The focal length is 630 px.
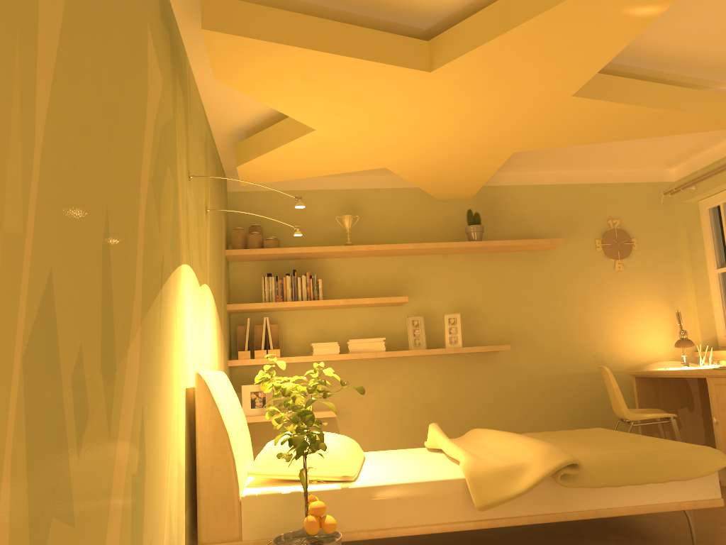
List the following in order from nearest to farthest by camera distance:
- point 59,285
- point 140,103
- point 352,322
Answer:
point 59,285 → point 140,103 → point 352,322

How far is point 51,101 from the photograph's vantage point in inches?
46.6

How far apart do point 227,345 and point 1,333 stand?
143 inches

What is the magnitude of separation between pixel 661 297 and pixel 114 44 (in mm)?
4839

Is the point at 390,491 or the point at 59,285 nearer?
the point at 59,285

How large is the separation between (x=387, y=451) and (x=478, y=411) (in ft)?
4.97

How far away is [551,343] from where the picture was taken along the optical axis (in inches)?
200

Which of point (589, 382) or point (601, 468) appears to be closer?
point (601, 468)

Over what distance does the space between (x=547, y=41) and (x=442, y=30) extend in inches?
21.6

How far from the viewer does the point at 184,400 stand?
2558 millimetres

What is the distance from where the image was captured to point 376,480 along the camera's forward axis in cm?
270

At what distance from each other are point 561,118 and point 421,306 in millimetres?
2003

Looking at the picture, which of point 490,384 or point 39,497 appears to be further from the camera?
point 490,384

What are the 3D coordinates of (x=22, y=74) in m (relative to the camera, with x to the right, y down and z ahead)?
(-0.57, -0.33, 1.05)

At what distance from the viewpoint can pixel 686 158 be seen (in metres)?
5.13

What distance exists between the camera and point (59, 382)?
1.17 m

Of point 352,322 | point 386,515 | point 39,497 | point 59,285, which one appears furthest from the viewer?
point 352,322

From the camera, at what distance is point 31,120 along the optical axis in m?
1.09

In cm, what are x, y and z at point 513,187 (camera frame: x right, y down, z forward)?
(126, -71, 525)

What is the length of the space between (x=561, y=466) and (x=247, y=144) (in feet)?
8.38

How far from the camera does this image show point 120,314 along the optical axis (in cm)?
162

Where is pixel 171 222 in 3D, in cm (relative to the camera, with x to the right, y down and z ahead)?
(-73, -19, 241)

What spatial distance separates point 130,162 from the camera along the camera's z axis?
180 centimetres
